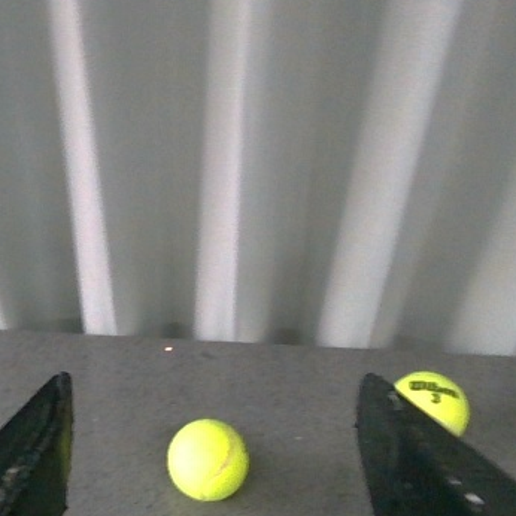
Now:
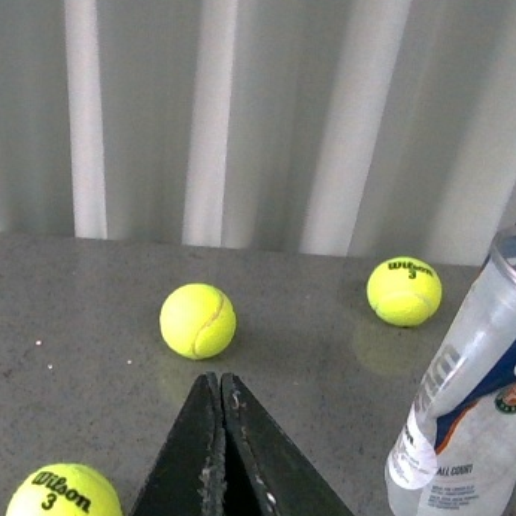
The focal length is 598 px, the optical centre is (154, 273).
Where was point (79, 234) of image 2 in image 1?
[88, 331]
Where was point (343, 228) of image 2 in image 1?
[363, 323]
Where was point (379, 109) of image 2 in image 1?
[398, 212]
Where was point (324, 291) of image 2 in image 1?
[343, 397]
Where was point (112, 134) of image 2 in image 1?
[117, 240]
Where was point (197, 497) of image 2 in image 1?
on the gripper
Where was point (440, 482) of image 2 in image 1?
out of view
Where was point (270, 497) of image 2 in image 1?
on the gripper
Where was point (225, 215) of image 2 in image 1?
[238, 313]
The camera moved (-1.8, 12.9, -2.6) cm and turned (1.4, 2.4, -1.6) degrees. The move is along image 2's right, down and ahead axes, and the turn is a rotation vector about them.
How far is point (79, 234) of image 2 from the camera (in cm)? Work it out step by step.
Same point in image 1: (88, 331)
Lens distortion: small
Corrected for the turn = (88, 331) rotated by (-1.4, -2.4, 1.6) degrees = (60, 344)
Shift in y = 344 − 234 = 110 px
Pixels from centre = 344 − 273 = 71 px
Depth = (focal length × move down − pixels from centre × move ahead) / shift = (598 × 12.9 − 71 × (-2.6)) / 110 = (7714.2 − (-184.6)) / 110 = 7898.8 / 110 = 71.8 cm
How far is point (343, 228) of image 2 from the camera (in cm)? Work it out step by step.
Same point in image 1: (363, 323)
Lens distortion: small
Corrected for the turn = (363, 323) rotated by (-1.4, -2.4, 1.6) degrees = (334, 342)
Shift in y = 342 − 228 = 114 px
Pixels from centre = 342 − 273 = 69 px
Depth = (focal length × move down − pixels from centre × move ahead) / shift = (598 × 12.9 − 69 × (-2.6)) / 114 = (7714.2 − (-179.4)) / 114 = 7893.6 / 114 = 69.2 cm
